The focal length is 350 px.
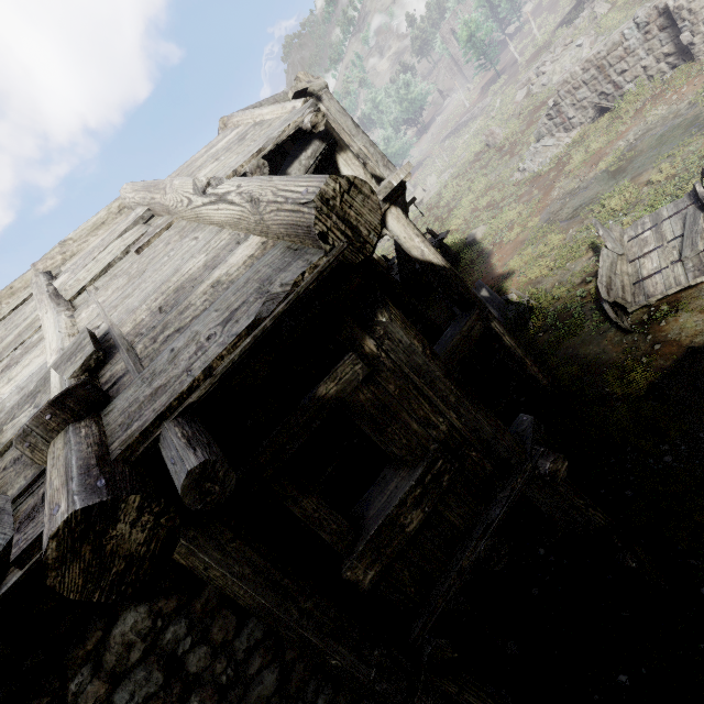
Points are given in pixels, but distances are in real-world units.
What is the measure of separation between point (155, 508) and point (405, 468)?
2198mm

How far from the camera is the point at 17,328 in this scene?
15.4 feet

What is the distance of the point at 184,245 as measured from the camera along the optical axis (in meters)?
3.71

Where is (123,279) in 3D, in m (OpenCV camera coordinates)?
(-2.55, -0.81, 3.94)

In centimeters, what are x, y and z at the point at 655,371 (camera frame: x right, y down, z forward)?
(541, 34, 628)

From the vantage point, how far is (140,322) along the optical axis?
9.87 ft

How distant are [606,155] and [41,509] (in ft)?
60.3

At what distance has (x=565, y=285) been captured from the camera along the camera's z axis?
10273 mm

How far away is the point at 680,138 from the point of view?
34.6 ft

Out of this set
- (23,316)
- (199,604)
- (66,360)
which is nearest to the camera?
(199,604)

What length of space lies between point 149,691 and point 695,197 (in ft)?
36.0

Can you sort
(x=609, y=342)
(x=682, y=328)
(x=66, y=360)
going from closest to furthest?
(x=66, y=360), (x=682, y=328), (x=609, y=342)

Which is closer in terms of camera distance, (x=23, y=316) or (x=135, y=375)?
(x=135, y=375)

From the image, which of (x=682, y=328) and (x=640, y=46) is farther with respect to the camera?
(x=640, y=46)

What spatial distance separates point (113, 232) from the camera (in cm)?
527

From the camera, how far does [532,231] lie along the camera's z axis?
14.1 metres

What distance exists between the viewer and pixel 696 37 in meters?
12.2

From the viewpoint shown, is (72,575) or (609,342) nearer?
(72,575)

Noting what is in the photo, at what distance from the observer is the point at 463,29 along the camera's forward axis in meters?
48.3

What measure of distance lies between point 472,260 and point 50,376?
698 inches

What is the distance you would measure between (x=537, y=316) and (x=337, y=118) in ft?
24.5

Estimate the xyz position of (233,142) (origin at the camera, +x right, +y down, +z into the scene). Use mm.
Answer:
(-2004, -3551, 5965)

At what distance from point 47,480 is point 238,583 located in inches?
54.0
